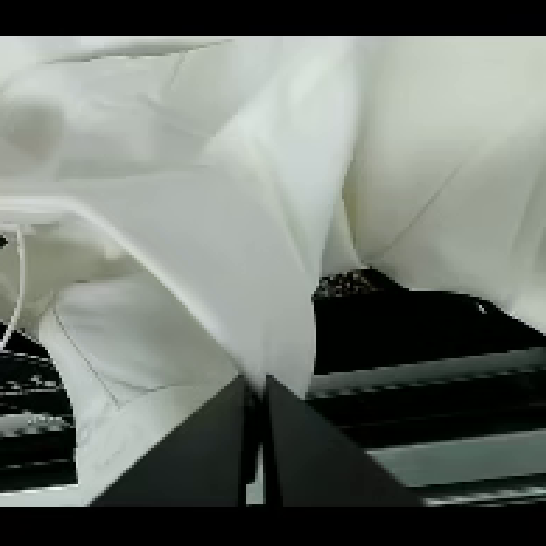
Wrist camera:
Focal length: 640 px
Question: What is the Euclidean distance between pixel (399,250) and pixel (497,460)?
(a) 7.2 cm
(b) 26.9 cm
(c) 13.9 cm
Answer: (c)

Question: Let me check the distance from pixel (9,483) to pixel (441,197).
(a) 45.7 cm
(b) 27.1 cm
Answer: (b)

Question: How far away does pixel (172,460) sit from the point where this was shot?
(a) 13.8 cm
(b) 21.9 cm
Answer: (a)

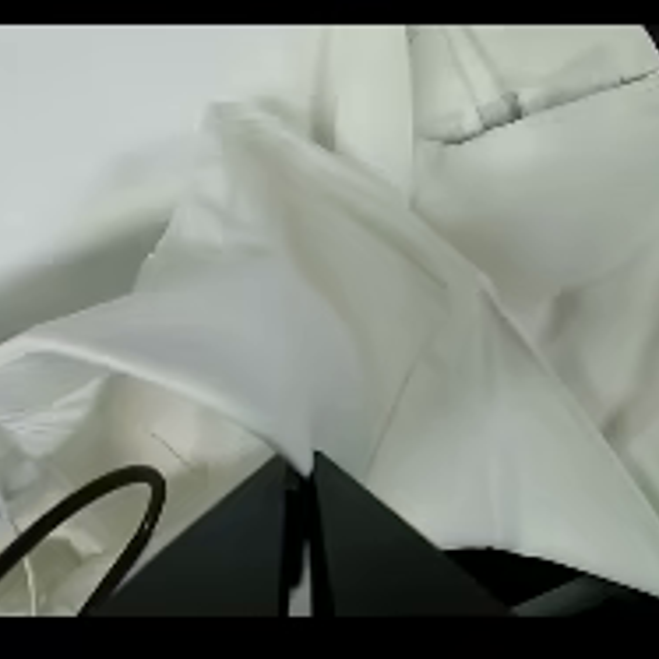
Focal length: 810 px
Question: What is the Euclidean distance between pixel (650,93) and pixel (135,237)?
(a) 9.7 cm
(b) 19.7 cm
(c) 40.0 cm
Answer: (b)

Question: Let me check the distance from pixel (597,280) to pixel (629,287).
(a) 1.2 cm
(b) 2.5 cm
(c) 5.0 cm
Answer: (a)

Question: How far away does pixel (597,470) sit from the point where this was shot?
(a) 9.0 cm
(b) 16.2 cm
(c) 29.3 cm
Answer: (c)

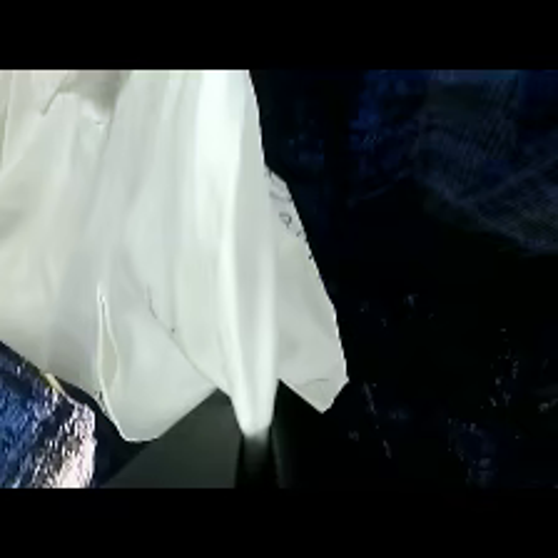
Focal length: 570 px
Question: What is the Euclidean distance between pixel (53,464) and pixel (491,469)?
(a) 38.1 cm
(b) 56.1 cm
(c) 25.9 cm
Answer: (a)

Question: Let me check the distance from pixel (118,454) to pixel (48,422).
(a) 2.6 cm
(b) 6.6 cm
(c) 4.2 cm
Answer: (b)

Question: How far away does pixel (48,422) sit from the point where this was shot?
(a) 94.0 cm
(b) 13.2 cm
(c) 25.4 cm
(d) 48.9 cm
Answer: (d)

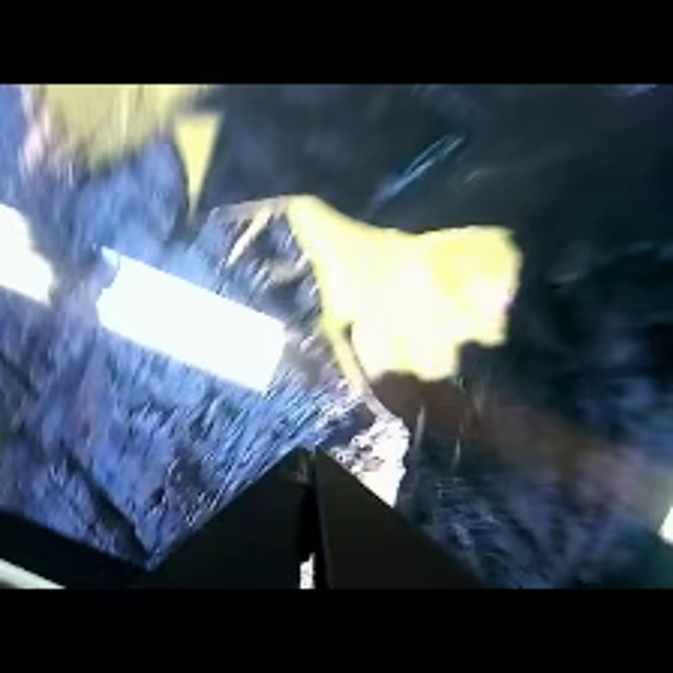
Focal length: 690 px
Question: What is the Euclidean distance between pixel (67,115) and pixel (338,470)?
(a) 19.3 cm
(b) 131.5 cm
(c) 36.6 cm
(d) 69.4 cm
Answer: (c)

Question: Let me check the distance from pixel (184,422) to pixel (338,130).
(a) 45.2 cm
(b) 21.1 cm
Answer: (b)

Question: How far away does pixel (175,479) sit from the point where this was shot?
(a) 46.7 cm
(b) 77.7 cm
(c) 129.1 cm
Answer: (a)

